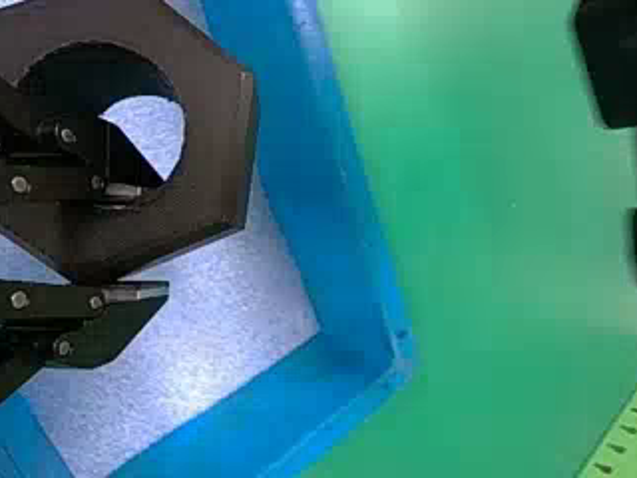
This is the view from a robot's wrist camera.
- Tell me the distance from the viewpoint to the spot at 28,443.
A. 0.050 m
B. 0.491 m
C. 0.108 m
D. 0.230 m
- D. 0.230 m
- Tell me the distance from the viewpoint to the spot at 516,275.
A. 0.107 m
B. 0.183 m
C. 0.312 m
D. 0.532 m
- D. 0.532 m
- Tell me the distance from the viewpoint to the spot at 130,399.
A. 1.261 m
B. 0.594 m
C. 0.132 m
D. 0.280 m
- D. 0.280 m
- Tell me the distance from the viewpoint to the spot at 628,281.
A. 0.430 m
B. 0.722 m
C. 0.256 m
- B. 0.722 m
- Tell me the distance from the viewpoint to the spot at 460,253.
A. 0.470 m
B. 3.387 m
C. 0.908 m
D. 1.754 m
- A. 0.470 m
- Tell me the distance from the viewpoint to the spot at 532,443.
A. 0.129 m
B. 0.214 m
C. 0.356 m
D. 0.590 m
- D. 0.590 m
